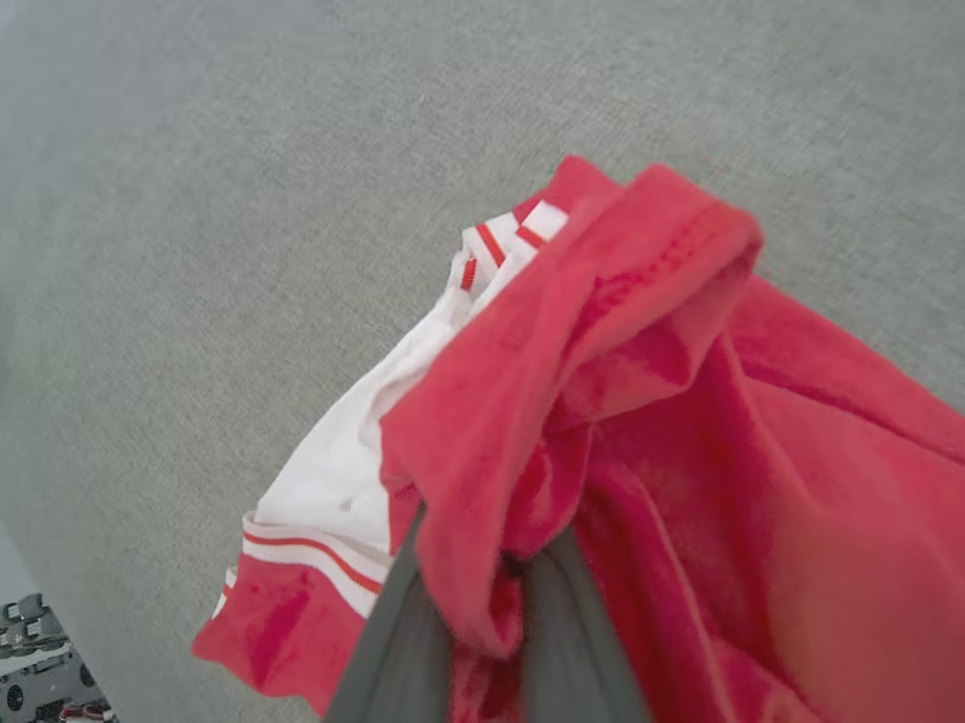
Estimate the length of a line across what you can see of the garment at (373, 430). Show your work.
True span ~ 16.1 cm
Opposite edges: (250, 683), (475, 225)
Span in pixels = sqrt((475 - 250)**2 + (683 - 225)**2) = 510 px
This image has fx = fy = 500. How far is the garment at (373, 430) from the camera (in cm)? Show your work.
Depth = focal length * true span / span in pixels = 500 * 16.1 / 510 = 15.8 cm
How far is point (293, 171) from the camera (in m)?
0.212
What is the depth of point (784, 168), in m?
0.159
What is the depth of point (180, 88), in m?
0.251
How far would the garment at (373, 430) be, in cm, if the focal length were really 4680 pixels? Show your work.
Depth = focal length * true span / span in pixels = 4680 * 16.1 / 510 = 147.7 cm
